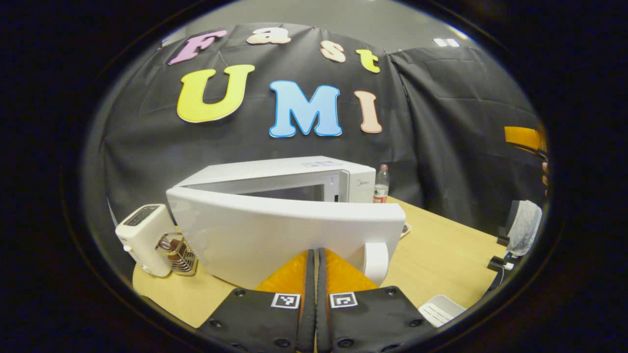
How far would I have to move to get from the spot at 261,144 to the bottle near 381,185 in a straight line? ~52.8 cm.
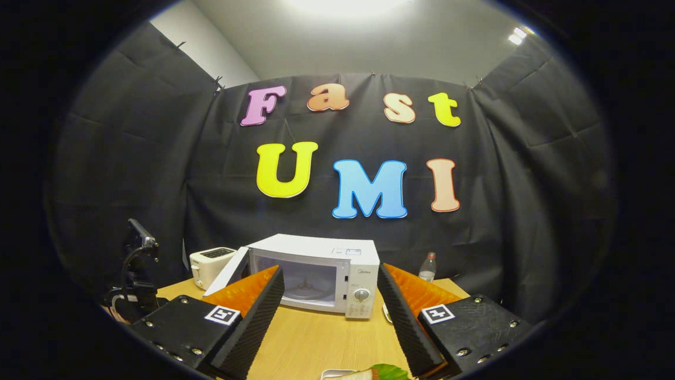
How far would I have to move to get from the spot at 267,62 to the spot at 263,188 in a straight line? ~219.1 cm.
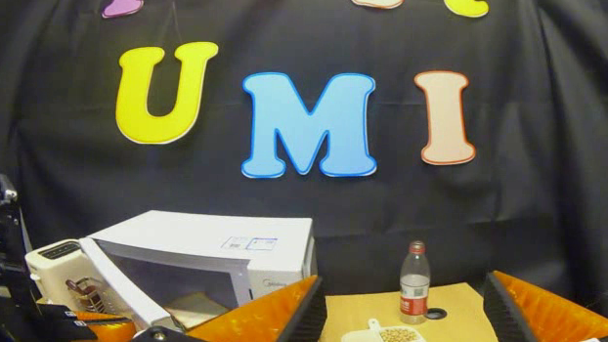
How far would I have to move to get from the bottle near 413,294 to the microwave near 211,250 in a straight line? ~40.3 cm.
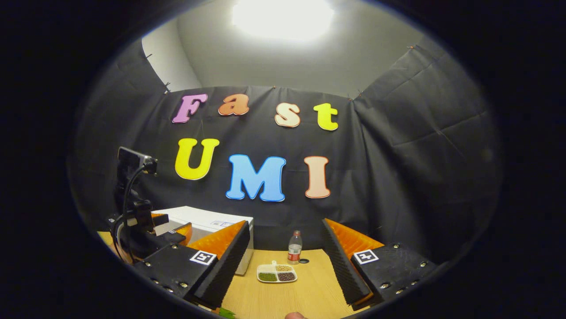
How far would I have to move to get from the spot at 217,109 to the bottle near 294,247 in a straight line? ~107.7 cm.
